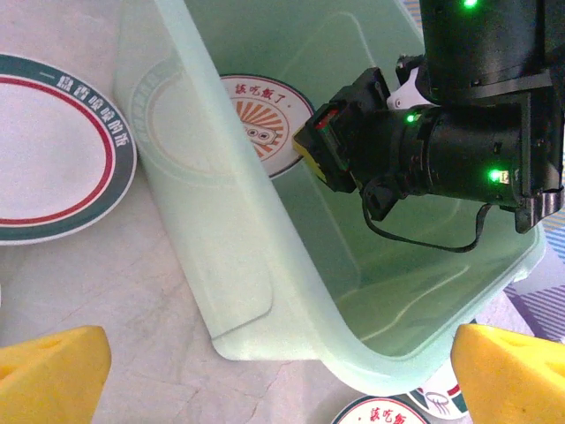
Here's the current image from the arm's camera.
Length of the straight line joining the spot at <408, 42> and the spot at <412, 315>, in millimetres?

The spot at <408, 42> and the spot at <412, 315> sit about 257 millimetres from each other.

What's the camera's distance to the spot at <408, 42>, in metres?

The camera is separated from the spot at <408, 42> by 0.327 metres.

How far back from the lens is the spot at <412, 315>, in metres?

The z-distance from the camera to the spot at <412, 315> is 0.211 metres.

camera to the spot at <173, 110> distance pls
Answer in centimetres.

The spot at <173, 110> is at a depth of 23.1 centimetres.

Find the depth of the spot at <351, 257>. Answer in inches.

In this image, the depth of the spot at <351, 257> is roughly 16.7 inches.

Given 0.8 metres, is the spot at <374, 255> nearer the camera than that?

Yes.

